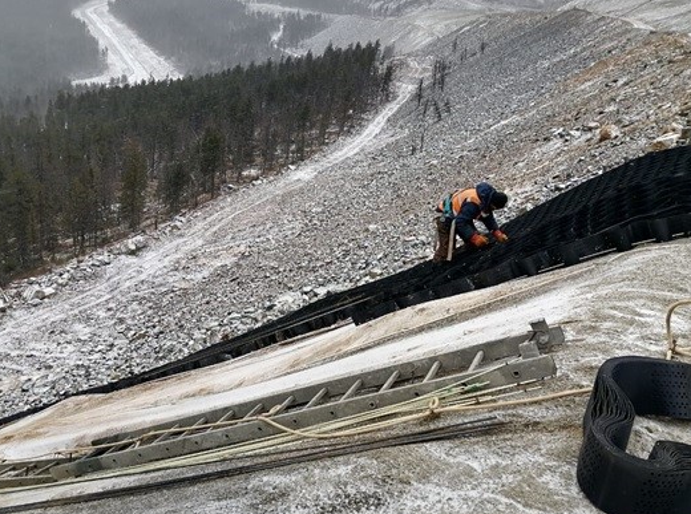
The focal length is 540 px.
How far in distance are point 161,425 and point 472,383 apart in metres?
3.63

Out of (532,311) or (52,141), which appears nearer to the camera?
(532,311)

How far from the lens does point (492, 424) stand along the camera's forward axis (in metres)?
3.79

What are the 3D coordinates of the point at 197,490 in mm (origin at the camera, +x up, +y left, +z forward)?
(-1664, 1055, 3765)

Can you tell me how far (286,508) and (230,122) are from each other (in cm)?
5464

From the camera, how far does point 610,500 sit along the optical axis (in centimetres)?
286

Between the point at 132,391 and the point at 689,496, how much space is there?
10968 mm

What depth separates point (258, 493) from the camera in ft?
11.5

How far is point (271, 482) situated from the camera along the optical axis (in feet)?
11.8

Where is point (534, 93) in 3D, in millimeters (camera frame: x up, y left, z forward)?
(10985, -12724, 36835)

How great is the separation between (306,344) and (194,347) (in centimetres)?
877

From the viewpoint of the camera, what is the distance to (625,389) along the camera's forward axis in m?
3.50

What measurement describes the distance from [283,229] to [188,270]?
16.6ft

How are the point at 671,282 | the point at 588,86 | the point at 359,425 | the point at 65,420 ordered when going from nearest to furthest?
the point at 359,425 < the point at 671,282 < the point at 65,420 < the point at 588,86

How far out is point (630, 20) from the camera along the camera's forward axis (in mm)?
47690

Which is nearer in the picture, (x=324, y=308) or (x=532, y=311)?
(x=532, y=311)

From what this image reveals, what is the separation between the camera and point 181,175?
40220 mm

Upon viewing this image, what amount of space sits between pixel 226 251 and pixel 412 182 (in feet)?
32.2

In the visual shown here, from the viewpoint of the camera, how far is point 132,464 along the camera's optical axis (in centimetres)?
512

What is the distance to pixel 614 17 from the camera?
50732 millimetres

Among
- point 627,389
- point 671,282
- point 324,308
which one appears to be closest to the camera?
point 627,389

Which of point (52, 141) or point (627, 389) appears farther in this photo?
point (52, 141)

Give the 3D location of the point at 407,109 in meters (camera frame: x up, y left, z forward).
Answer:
(15.24, -6.37, 56.25)
